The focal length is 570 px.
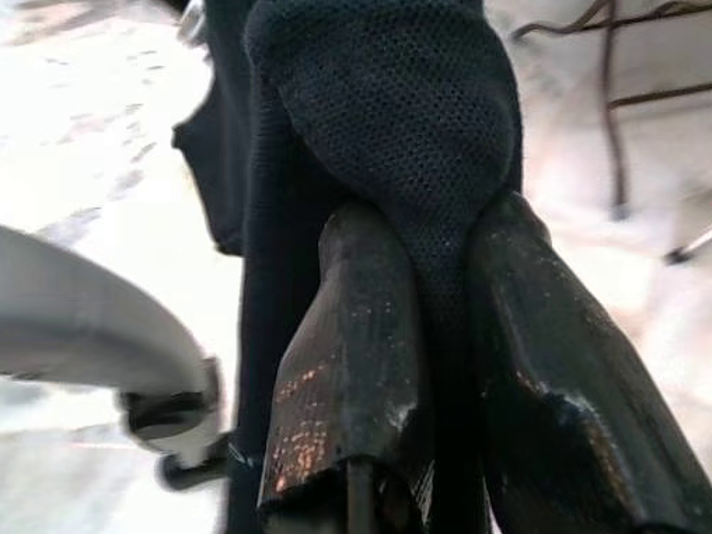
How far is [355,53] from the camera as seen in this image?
0.232ft

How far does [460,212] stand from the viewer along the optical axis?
0.073 metres

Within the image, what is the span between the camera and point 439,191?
0.072 m

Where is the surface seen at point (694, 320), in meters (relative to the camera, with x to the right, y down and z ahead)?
(0.572, 0.090, 0.932)

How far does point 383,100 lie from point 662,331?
3.289 ft

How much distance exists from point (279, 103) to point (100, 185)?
1.281 meters

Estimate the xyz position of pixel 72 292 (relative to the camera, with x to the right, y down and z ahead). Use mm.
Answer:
(-195, 17, 393)

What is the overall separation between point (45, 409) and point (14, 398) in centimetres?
6.5

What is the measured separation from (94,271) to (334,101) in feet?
1.312

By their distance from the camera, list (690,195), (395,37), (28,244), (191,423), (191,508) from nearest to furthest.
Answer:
1. (395,37)
2. (28,244)
3. (191,423)
4. (191,508)
5. (690,195)

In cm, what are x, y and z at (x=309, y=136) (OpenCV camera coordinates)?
(-0.6, -1.8, 7.7)

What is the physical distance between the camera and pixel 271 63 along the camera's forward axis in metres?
0.076

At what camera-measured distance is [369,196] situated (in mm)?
78

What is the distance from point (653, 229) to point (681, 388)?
315 mm

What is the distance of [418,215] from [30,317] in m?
0.360

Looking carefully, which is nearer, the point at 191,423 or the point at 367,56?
the point at 367,56

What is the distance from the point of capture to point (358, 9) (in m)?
0.070

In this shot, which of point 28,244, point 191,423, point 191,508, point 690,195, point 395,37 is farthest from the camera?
point 690,195

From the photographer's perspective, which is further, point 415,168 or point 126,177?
point 126,177

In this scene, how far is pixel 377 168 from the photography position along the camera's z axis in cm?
7.4

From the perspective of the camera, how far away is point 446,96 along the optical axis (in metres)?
0.071

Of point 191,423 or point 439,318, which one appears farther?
point 191,423

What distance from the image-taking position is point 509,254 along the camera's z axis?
6.7cm
